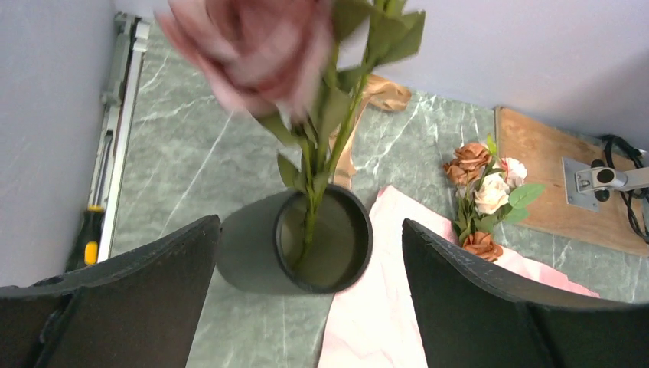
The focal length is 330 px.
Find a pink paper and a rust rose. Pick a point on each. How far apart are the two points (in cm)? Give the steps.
Pink paper: at (373, 339), depth ≈ 42.9 cm
Rust rose: at (478, 244), depth ≈ 44.8 cm
Offset across the image ≈ 18.9 cm
Depth offset = 44.8 - 42.9 = 1.9 cm
Total distance = √(offset across the image² + depth offset²) = √(18.9² + 1.9²) = 19.0 cm
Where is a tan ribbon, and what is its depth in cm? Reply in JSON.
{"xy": [386, 95], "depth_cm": 50.8}
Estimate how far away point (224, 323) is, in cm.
36.8
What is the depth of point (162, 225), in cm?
36.5
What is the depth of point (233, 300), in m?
0.376
